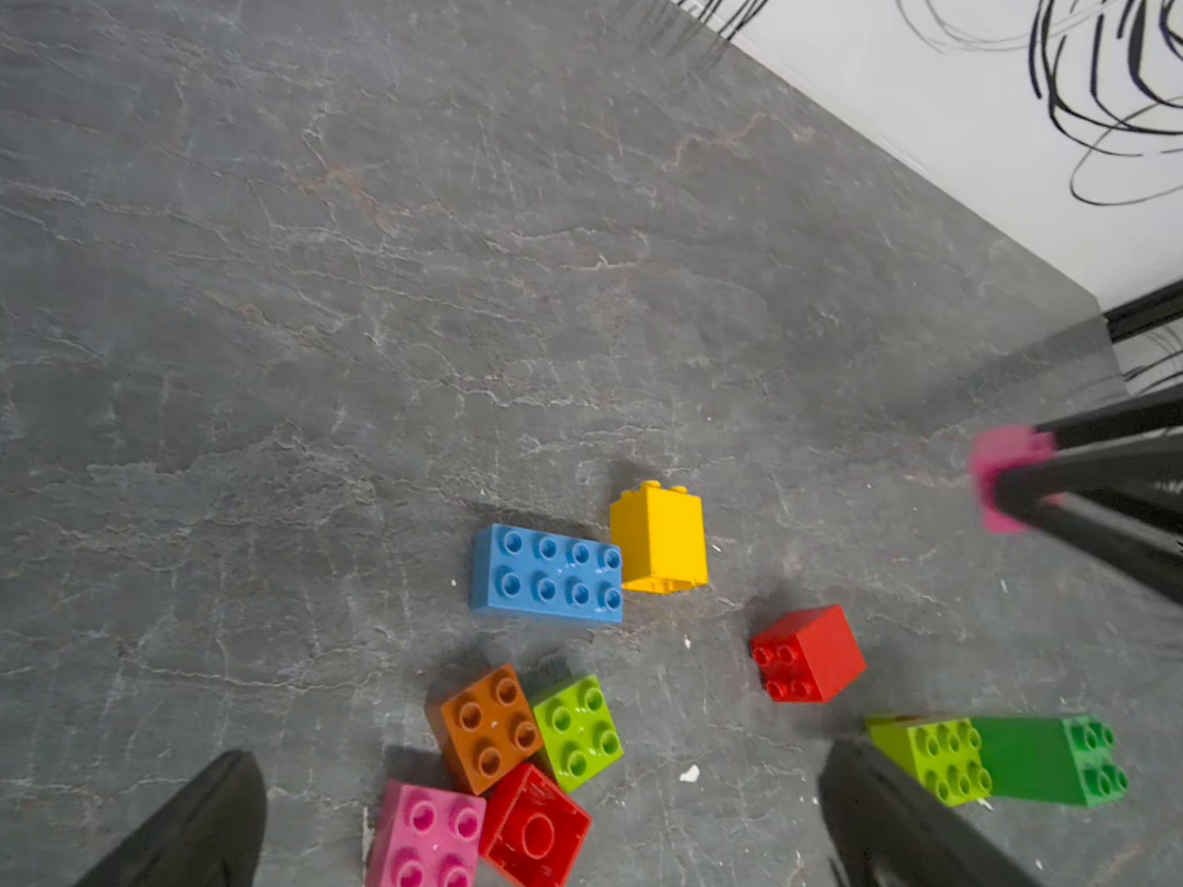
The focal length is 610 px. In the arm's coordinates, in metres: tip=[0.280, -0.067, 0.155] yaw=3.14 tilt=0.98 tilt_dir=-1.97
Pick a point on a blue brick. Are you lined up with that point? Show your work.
Blue brick: at (538, 574)
Where the gripper would land if lowered straight down: (324, 744)
Error right in the image ≈ 0.073 m
Error up in the image ≈ 0.058 m
Image right, in the arm's axes = (cos(yaw), sin(yaw)) = (cos(3.14), sin(3.14)) = (-1.000, 0.002)
Image up, in the arm's axes = (-sin(yaw), cos(yaw)) = (-0.002, -1.000)
Move = error right * image right + error up * image up = 0.073 * (-1.000, 0.002) + 0.058 * (-0.002, -1.000) = (-0.073, -0.058) m
New position = tip + move = (0.280, -0.067) + (-0.073, -0.058) = (0.207, -0.125) m
Distance to move = sqrt((-0.073)^2 + (-0.058)^2) = 0.093 m
Lined up (within 0.02 m)? 0.093 >= 0.02, so no
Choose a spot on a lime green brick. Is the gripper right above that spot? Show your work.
Lime green brick: at (581, 744)
Where the gripper would land if lowered straight down: (324, 744)
Error right in the image ≈ 0.092 m
Error up in the image ≈ -0.002 m
Image right, in the arm's axes = (cos(yaw), sin(yaw)) = (cos(3.14), sin(3.14)) = (-1.000, 0.002)
Image up, in the arm's axes = (-sin(yaw), cos(yaw)) = (-0.002, -1.000)
Move = error right * image right + error up * image up = 0.092 * (-1.000, 0.002) + (-0.002) * (-0.002, -1.000) = (-0.092, 0.002) m
New position = tip + move = (0.280, -0.067) + (-0.092, 0.002) = (0.188, -0.065) m
Distance to move = sqrt((-0.092)^2 + 0.002^2) = 0.092 m
Lined up (within 0.02 m)? 0.092 >= 0.02, so no
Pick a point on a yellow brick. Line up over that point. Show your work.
Yellow brick: at (654, 516)
Where the gripper would land if lowered straight down: (324, 744)
Error right in the image ≈ 0.125 m
Error up in the image ≈ 0.084 m
Image right, in the arm's axes = (cos(yaw), sin(yaw)) = (cos(3.14), sin(3.14)) = (-1.000, 0.002)
Image up, in the arm's axes = (-sin(yaw), cos(yaw)) = (-0.002, -1.000)
Move = error right * image right + error up * image up = 0.125 * (-1.000, 0.002) + 0.084 * (-0.002, -1.000) = (-0.125, -0.084) m
New position = tip + move = (0.280, -0.067) + (-0.125, -0.084) = (0.155, -0.151) m
Distance to move = sqrt((-0.125)^2 + (-0.084)^2) = 0.151 m
Lined up to begin with (within 0.02 m)? 0.151 >= 0.02, so no
